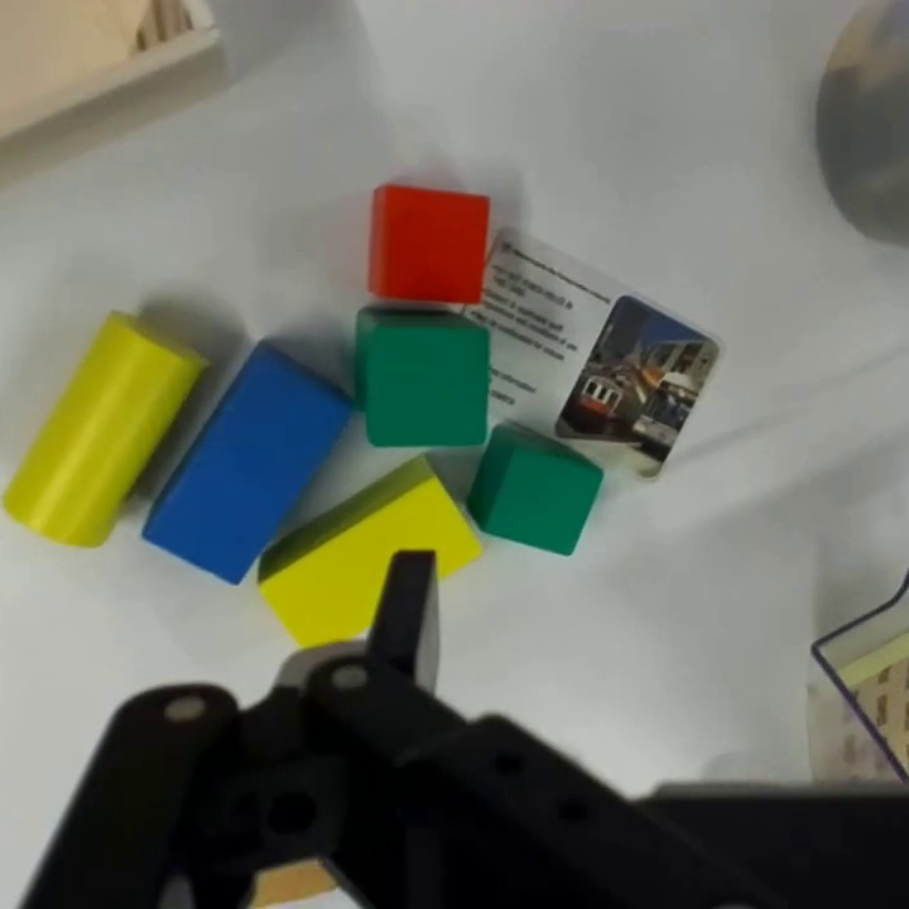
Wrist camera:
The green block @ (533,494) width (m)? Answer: Approximately 0.036 m.
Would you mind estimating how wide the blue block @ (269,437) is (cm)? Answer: I'd estimate 3.1 cm.
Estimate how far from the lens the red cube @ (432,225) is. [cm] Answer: It's roughly 24.8 cm from the lens.
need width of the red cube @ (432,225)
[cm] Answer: 3.1 cm, roughly.
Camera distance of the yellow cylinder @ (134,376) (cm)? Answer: 23.9 cm.
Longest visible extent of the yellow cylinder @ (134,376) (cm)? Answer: Roughly 6.0 cm.
